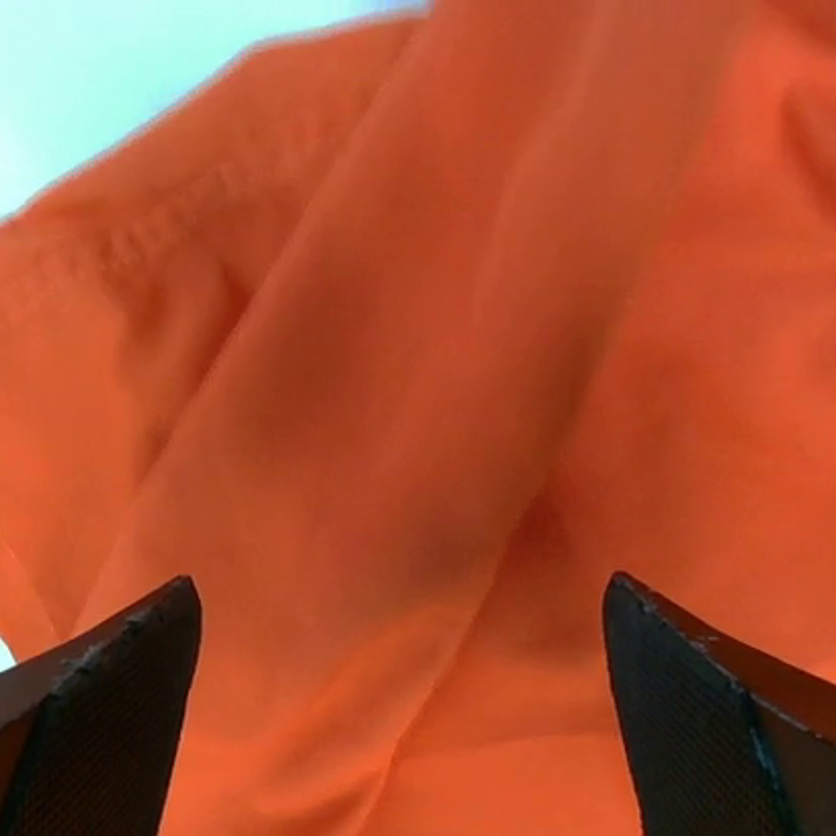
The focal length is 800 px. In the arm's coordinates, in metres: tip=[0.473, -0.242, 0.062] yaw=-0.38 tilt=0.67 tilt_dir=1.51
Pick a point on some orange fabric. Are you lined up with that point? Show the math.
Orange fabric: at (486, 306)
Where the gripper would land if lowered vertically: (433, 556)
Offset right in the image ≈ 0.012 m
Offset up in the image ≈ 0.054 m
Image right, in the arm's axes = (cos(yaw), sin(yaw)) = (cos(-0.38), sin(-0.38)) = (0.929, -0.371)
Image up, in the arm's axes = (-sin(yaw), cos(yaw)) = (0.371, 0.929)
Move = offset right × image right + offset up × image up = 0.012 × (0.929, -0.371) + 0.054 × (0.371, 0.929) = (0.031, 0.046) m
New position = tip + move = (0.473, -0.242) + (0.031, 0.046) = (0.504, -0.196) m
Length of the move = √(0.031² + 0.046²) = 0.055 m
Lined up (within 0.02 m)? 0.055 ≥ 0.02, so no
